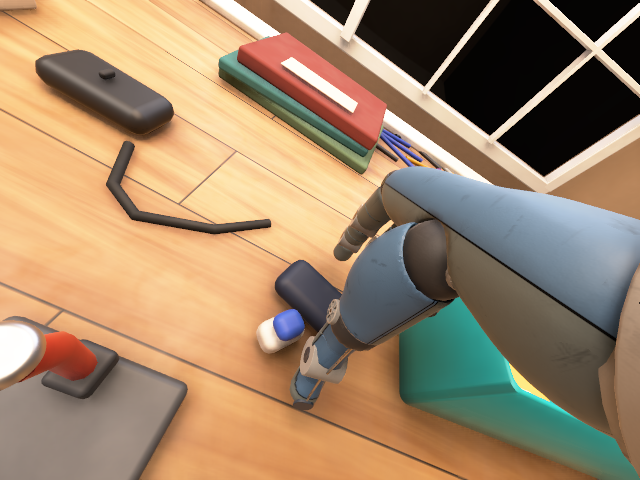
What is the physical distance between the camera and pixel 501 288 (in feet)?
0.244

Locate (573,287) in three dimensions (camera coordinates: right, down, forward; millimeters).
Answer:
(62, 12, 60)

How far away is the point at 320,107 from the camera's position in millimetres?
463

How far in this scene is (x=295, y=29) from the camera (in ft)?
3.224

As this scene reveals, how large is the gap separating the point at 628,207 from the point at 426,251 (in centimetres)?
170.3

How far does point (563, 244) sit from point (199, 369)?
24.8 cm

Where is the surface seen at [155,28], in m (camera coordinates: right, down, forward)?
(-0.312, -0.401, 0.466)

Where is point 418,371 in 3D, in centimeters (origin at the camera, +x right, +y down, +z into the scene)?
(10.8, 14.4, 26.9)

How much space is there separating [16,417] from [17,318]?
62 millimetres

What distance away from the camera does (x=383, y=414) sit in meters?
0.261

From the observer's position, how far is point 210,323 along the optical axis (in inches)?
9.22

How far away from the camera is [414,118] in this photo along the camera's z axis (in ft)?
3.587

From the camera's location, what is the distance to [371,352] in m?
0.296

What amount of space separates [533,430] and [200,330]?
0.340m

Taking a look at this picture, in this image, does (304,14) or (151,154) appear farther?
(304,14)

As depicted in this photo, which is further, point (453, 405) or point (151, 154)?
point (151, 154)

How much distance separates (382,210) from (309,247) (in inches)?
6.04

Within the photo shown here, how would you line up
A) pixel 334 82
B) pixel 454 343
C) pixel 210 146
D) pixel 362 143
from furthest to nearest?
pixel 334 82
pixel 362 143
pixel 210 146
pixel 454 343

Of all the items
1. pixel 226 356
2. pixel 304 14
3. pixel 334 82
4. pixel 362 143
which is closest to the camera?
pixel 226 356

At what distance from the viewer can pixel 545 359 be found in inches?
2.61

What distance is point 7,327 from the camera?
0.088 meters

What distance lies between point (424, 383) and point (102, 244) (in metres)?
0.345
